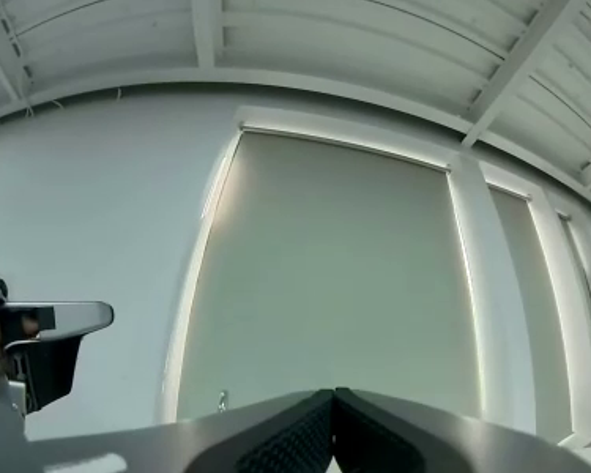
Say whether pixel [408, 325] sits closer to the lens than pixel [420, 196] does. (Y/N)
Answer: Y
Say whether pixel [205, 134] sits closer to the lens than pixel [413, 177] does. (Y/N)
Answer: Y
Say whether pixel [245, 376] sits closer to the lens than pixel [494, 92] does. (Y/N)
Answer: Y
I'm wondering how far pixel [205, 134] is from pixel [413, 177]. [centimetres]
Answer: about 139 centimeters
